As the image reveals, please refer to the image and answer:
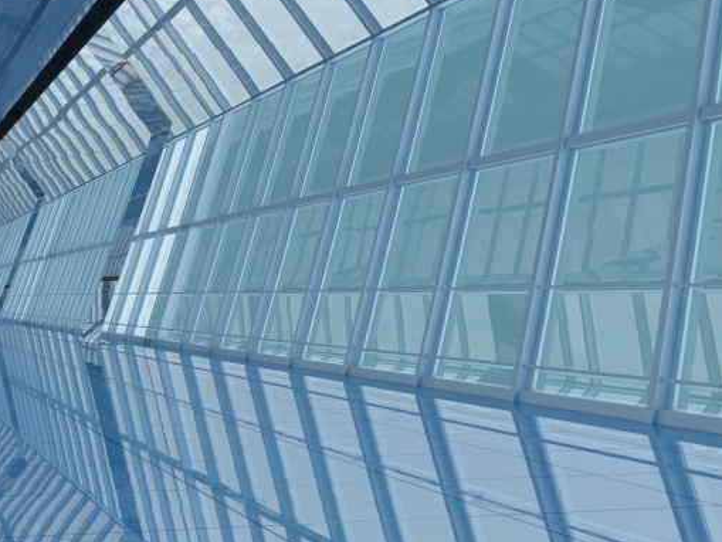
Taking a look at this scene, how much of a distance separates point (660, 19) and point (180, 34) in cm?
3384

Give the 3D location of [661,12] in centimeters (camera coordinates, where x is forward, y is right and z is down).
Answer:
(4475, 1119, -933)

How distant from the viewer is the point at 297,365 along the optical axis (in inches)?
658

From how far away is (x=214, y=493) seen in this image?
578 centimetres

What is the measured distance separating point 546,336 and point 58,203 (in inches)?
672

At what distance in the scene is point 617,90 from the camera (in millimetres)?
42582

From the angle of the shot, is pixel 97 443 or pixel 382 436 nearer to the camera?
pixel 97 443

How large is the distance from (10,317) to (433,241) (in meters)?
15.5

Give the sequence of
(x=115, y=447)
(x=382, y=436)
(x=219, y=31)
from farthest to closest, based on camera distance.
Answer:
(x=219, y=31)
(x=382, y=436)
(x=115, y=447)

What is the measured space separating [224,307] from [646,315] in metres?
23.5

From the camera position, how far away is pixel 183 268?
80.6 feet

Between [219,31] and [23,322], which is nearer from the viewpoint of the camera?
[219,31]

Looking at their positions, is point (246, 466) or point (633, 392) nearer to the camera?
point (246, 466)

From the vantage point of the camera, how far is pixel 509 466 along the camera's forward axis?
6920mm

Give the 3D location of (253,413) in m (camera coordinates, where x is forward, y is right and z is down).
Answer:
(9.74, -0.82, 1.00)

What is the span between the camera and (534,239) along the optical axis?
38414mm

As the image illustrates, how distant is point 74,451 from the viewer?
7.16m

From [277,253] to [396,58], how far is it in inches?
819

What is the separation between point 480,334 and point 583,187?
7.07m

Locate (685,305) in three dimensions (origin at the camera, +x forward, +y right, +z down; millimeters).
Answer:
(9576, 2373, 193)

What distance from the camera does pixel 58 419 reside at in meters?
9.02

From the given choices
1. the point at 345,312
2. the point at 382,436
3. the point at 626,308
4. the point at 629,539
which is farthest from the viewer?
the point at 626,308

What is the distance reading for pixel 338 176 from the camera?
17.2 meters
